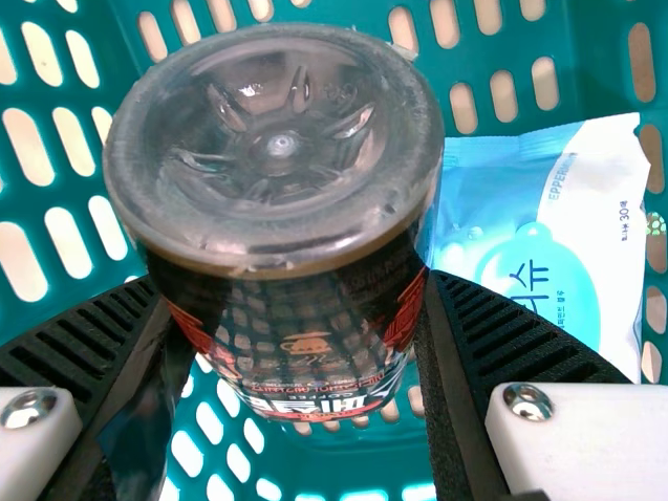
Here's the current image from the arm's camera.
[request] Not the pixel distance, the real one: how far is pixel (x=568, y=323) from pixel (x=279, y=94), in millimeters? Just the number.
[reply] 130
[request] i need the depth for pixel (x=411, y=461)
[millimeters] Just the number.
[reply] 229
[request] Range to pixel (x=568, y=323), in millimeters? Just the number.
[reply] 150
[request] What is the depth value of pixel (x=279, y=94), in millimeters? Just the number.
[reply] 94
[request] What's the camera depth reading for pixel (x=582, y=105), in millimeters? Just the number.
[reply] 175
